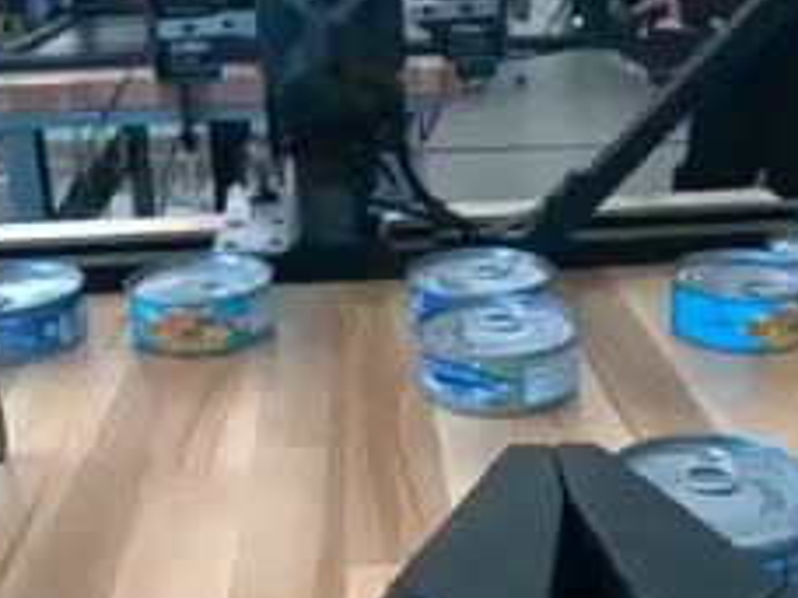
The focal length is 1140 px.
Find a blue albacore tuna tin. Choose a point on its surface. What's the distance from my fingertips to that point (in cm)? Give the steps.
Where the fingertips would meet: pixel (564, 503), depth ≈ 11.0 cm
Blue albacore tuna tin: pixel (197, 299), depth ≈ 64.2 cm
Ahead = object depth - fingertip depth = 64.2 - 11.0 = 53.2 cm
Right of the fingertips ≈ -15.8 cm
Down from the fingertips ≈ -2.3 cm
Straight-line distance = sqrt(ahead^2 + right^2 + down^2) = sqrt(53.2^2 + (-15.8)^2 + (-2.3)^2) = 55.5 cm
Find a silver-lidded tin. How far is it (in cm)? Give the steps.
Pixel: (495, 344)
Edge pixels: (418, 354), (575, 354)
Apparent span = 575 - 418 = 157 px
True span ≈ 7.9 cm
Distance from the camera = focal length * true span / apparent span = 1140 * 7.9 / 157 = 57.4 cm
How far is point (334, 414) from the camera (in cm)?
56.8
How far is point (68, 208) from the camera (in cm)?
189.1
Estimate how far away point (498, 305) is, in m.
0.614
